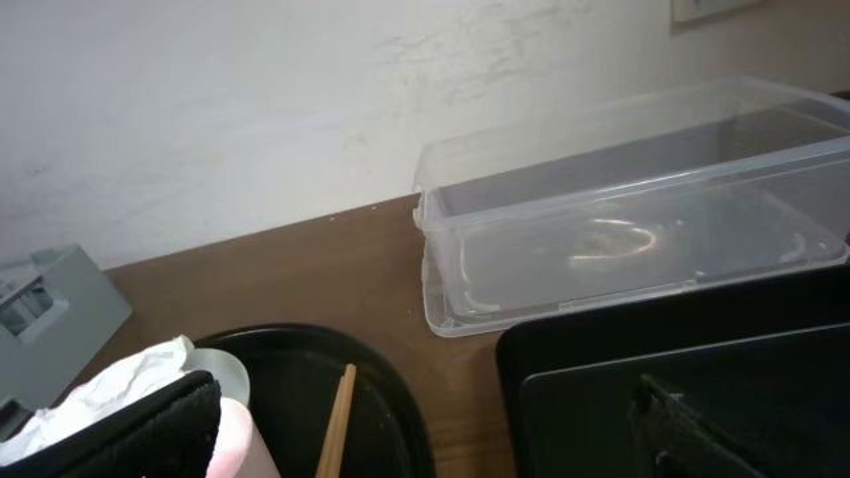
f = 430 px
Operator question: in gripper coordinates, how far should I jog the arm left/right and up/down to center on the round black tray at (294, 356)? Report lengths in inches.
Left by 4.4 inches / down by 7.1 inches
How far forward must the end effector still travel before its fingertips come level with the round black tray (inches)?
Roughly 8.9 inches
